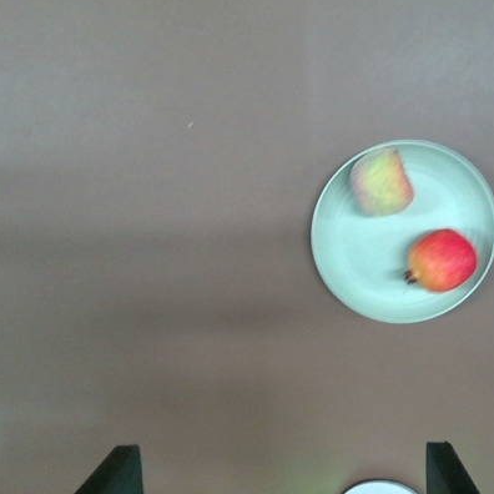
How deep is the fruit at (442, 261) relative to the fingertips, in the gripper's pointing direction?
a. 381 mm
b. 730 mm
a.
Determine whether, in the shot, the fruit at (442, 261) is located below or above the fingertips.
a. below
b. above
b.
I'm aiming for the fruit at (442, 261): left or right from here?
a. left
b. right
b.
